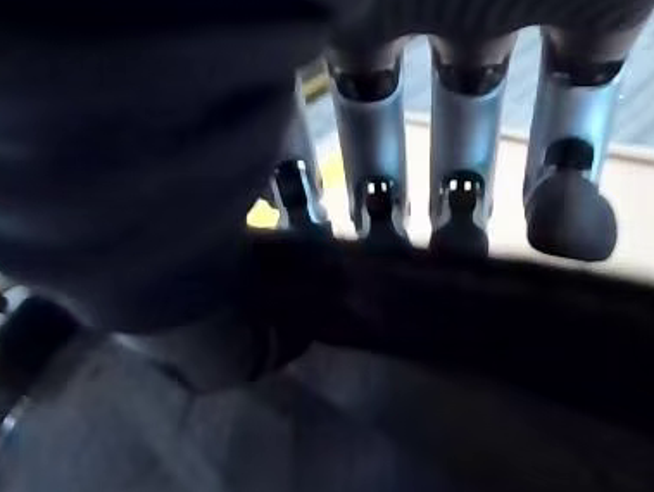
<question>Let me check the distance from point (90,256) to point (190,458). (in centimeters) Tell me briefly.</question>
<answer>Approximately 8.7 cm.</answer>
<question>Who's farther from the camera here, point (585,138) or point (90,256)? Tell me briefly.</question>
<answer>Point (585,138) sits farther back.</answer>
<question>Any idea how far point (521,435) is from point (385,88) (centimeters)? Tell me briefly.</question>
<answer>Just about 7.5 cm.</answer>
